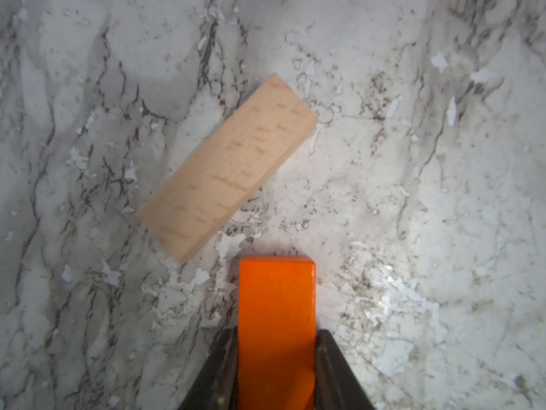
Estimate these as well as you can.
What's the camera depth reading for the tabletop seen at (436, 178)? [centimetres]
10.2

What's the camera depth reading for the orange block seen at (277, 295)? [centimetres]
8.2

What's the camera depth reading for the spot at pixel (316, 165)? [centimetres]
10.4

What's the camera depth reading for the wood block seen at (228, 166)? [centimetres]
9.1

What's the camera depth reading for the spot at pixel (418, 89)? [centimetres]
10.5

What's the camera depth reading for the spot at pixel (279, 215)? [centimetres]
10.3

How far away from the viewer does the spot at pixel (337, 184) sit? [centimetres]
10.3

